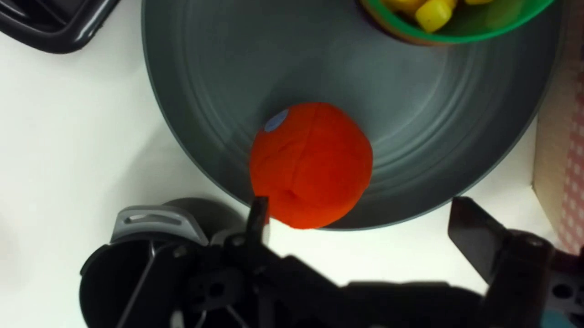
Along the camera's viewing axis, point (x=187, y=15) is 23 centimeters out.
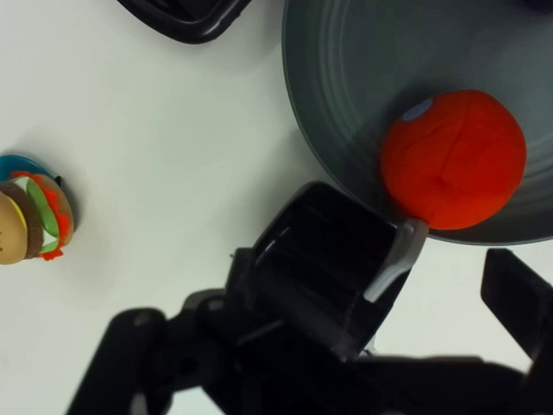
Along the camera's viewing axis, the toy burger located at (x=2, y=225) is 33 centimeters out.
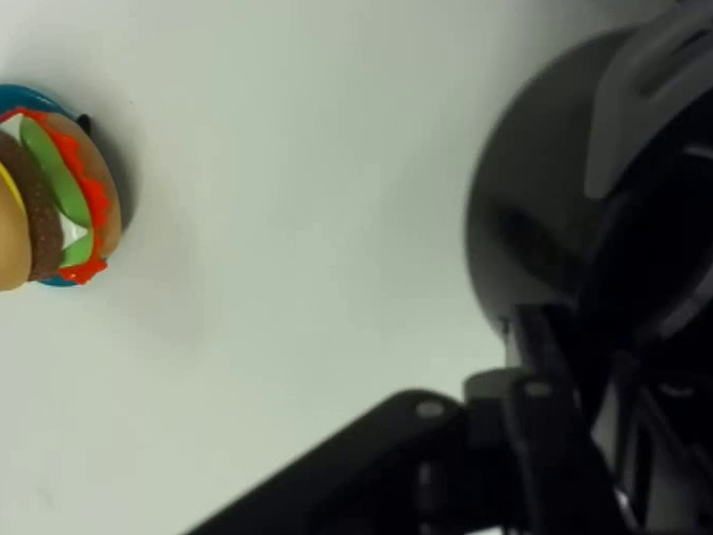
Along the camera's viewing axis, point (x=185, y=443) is 41 centimeters out.
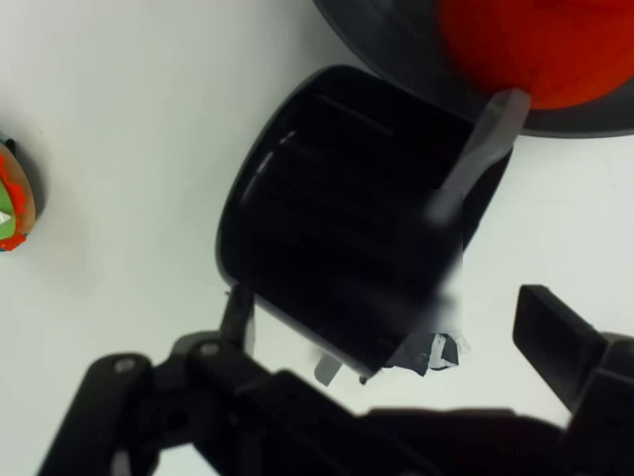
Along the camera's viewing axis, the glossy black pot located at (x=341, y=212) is 16 centimeters out.
